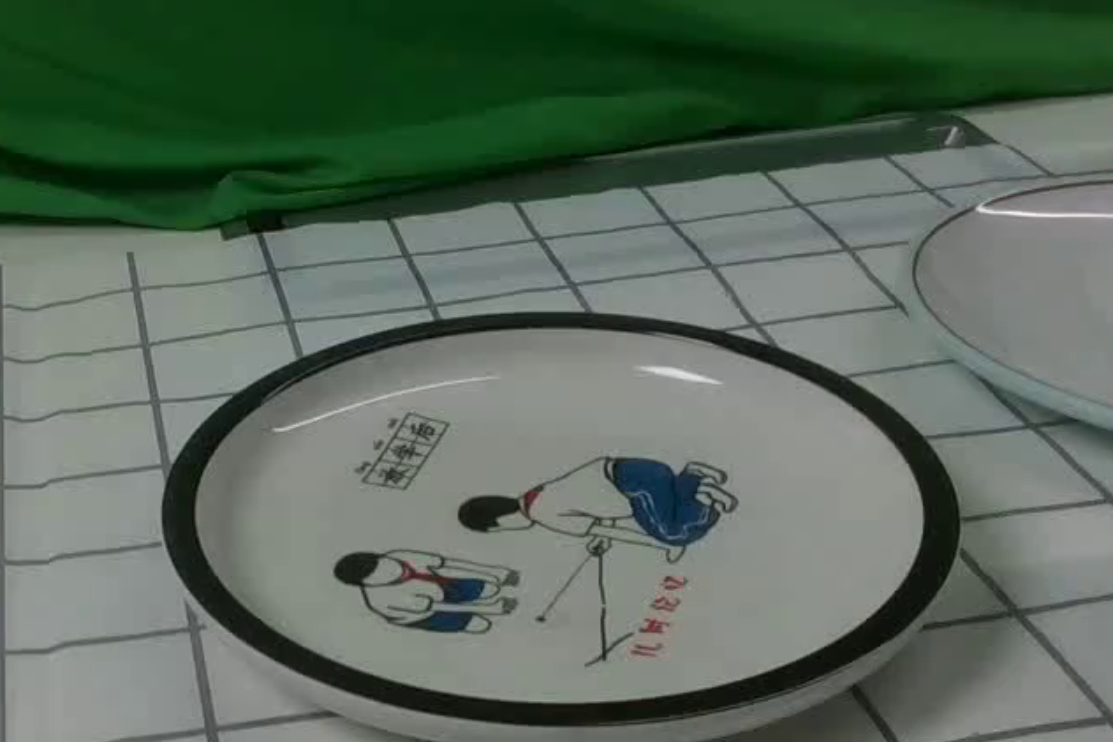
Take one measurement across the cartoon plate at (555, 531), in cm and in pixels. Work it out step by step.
True size ≈ 17.9 cm
Edges: (164, 533), (957, 533)
Size in the image = 957 − 164 = 793 px
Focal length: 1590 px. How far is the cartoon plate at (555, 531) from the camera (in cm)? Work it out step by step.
Depth = focal length × true size ÷ size in the image = 1590 × 17.9 ÷ 793 = 35.9 cm
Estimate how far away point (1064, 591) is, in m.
0.376
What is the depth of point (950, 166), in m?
0.585
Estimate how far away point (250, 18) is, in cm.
57.7
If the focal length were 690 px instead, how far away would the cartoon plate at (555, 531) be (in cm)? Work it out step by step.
Depth = focal length × true size ÷ size in the image = 690 × 17.9 ÷ 793 = 15.6 cm
